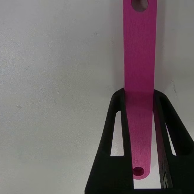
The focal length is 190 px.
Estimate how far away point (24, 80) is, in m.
0.12
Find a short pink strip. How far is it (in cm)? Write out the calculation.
Position in the image: (139, 58)
Endpoints: (124, 89), (153, 89)
Apparent span = 153 - 124 = 29 px
Actual span ≈ 1.7 cm
Distance from the camera = focal length · actual span / apparent span = 190 · 1.7 / 29 = 11.1 cm
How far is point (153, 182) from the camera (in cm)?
15.7
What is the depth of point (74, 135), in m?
0.14
